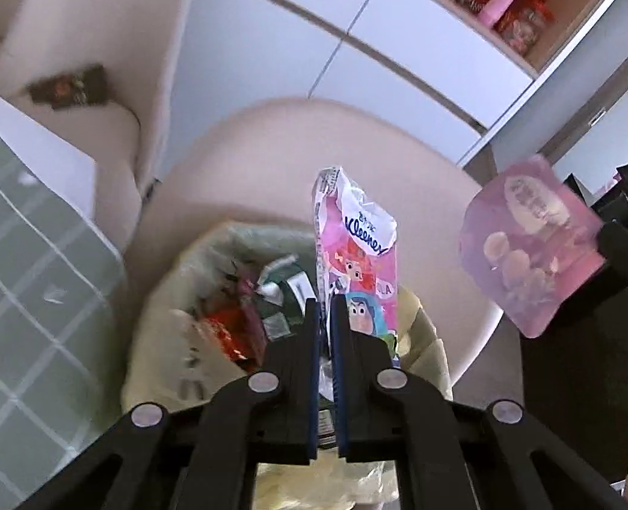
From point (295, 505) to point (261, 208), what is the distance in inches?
8.71

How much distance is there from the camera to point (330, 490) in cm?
17.5

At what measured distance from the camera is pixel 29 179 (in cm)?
23.4

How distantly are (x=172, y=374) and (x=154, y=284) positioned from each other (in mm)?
125

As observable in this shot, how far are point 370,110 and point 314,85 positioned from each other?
6.10 inches

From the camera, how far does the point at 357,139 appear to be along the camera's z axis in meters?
0.292

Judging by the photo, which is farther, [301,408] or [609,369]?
[609,369]

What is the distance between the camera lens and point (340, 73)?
2.639ft

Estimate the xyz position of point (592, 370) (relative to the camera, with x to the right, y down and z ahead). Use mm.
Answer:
(1329, 594, 1341)

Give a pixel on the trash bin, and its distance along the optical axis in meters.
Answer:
[180,313], 0.212 meters

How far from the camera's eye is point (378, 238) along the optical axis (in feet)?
0.598

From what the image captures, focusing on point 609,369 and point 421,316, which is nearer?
point 421,316

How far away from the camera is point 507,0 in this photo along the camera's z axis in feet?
2.118

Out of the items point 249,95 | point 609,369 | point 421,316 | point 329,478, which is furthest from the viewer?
point 609,369

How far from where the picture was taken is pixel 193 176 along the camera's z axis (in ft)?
0.881

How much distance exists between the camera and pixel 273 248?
0.303 meters

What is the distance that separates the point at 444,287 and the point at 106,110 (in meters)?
0.811

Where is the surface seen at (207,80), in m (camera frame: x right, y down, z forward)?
(-0.291, -0.467, 0.890)

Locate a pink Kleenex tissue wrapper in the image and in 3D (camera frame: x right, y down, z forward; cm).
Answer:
[358, 252], at (2.1, -0.1, 17.1)
